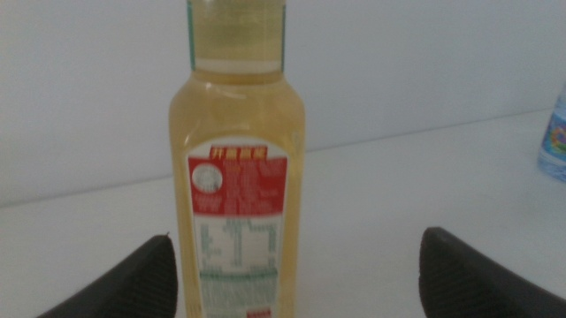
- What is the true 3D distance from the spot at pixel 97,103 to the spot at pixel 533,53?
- 20.8 inches
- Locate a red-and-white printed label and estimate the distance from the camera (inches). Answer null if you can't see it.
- 239,224, 7.1 inches
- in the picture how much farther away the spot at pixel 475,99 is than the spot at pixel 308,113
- 3.7 inches
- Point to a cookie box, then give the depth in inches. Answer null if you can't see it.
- null
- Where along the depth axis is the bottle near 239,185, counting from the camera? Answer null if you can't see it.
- 6.7 inches
